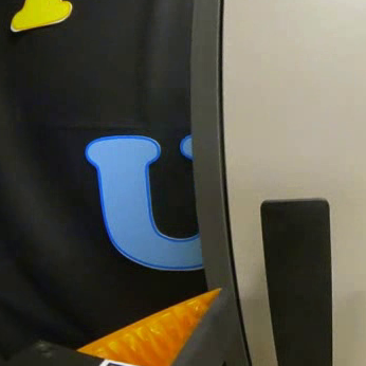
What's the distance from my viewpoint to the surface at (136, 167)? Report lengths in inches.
About 25.3 inches from the camera.

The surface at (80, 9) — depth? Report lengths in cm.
62.7 centimeters.

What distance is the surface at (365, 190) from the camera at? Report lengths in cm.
14.4 centimeters.

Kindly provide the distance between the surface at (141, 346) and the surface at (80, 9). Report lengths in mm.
Around 727 millimeters, point to point.

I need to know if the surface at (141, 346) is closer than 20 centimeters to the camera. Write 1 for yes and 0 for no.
1

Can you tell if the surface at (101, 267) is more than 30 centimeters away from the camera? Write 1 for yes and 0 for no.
1

